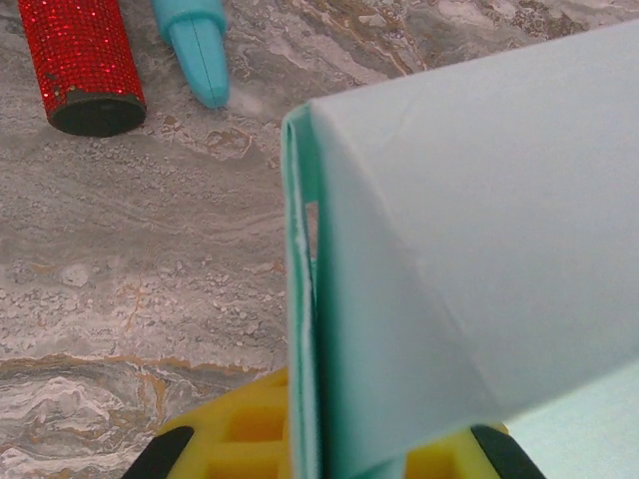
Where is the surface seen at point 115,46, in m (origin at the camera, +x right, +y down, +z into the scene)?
(-0.088, -0.082, 0.164)

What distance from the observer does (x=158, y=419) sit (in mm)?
175

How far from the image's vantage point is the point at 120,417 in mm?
172

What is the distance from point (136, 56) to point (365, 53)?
0.404 ft

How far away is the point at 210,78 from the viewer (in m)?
0.179

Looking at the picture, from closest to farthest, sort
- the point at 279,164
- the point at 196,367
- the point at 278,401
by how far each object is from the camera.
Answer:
1. the point at 278,401
2. the point at 196,367
3. the point at 279,164

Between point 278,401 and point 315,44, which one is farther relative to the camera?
point 315,44

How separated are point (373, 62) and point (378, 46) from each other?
0.011 metres

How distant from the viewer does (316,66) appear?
0.217m

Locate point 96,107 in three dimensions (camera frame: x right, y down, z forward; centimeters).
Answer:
(-9.4, -5.5, 15.9)

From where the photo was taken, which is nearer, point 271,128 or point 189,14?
point 189,14

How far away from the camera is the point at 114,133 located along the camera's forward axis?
0.184 metres

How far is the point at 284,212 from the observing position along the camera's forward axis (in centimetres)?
20.1

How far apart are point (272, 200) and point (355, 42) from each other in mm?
106

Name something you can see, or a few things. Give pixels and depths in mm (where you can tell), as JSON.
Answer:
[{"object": "box", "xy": [305, 299]}, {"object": "red glitter cylinder", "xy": [85, 60], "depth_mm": 155}]

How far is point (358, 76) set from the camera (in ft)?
0.727

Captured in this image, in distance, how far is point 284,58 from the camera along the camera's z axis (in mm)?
213

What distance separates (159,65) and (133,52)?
0.014m
